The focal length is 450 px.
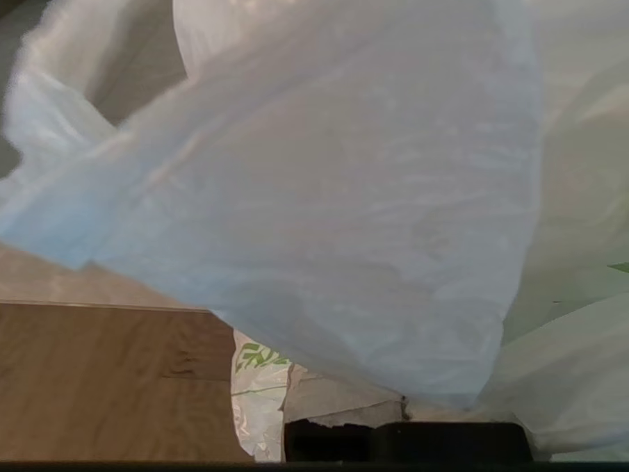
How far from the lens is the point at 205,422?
73.1 centimetres

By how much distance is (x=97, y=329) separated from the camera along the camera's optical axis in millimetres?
852

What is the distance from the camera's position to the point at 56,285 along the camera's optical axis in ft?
3.02

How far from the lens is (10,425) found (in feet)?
2.42

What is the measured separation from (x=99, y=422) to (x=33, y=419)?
10.8cm

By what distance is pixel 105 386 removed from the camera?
0.78 metres

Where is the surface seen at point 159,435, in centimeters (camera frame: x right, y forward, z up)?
(-24.4, 71.9, -31.5)

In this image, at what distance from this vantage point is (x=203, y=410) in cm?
74.5

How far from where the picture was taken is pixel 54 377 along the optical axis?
0.79 metres

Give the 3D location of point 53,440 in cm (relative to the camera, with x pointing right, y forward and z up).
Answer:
(-40.8, 71.9, -32.0)

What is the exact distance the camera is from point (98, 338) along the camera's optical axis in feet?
2.75

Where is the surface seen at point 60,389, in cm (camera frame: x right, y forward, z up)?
(-42.8, 77.5, -25.9)

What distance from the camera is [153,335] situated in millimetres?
840
